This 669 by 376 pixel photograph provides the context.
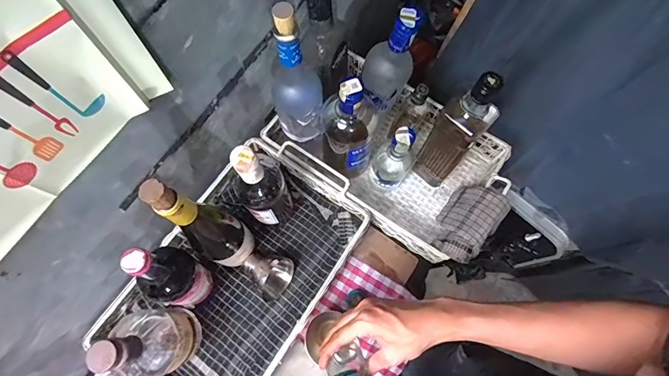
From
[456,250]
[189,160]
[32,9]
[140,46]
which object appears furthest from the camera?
[456,250]

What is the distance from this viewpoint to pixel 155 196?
0.334 m

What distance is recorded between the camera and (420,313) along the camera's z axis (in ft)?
1.482

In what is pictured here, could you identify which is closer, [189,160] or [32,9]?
[32,9]

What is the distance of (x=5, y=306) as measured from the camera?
39.6 centimetres

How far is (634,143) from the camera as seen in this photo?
1.968 ft

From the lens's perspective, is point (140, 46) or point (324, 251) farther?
point (324, 251)

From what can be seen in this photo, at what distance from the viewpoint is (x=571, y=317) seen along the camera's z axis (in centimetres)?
41.3

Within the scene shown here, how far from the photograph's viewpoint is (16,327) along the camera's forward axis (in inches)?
17.01

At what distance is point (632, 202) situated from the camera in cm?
68.1

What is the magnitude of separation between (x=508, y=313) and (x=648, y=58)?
39.0 centimetres

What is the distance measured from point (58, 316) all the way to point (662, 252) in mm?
975

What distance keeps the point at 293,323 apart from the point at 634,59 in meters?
0.636

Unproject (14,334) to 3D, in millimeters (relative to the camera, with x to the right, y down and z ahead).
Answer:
(-370, 169, 436)

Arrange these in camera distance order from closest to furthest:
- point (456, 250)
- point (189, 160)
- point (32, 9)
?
point (32, 9) → point (189, 160) → point (456, 250)

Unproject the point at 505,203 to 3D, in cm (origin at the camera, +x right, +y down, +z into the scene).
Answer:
(27.5, 2.4, 61.7)

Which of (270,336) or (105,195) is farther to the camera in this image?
(270,336)

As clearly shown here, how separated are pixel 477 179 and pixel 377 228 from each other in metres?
0.215

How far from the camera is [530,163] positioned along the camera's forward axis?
787 millimetres

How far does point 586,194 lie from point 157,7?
2.596ft

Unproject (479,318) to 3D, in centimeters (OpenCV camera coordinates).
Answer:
(16.6, 14.9, 44.1)

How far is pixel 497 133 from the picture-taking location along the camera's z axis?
0.775 m

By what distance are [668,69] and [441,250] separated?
0.385 metres
